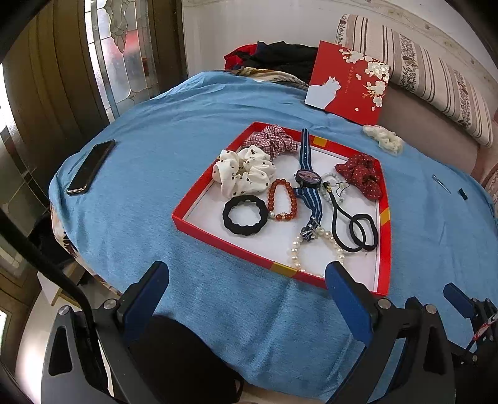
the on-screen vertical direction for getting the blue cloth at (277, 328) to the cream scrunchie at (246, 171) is up
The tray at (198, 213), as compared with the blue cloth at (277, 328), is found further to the left in the image.
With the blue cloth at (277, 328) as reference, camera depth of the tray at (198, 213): farther.
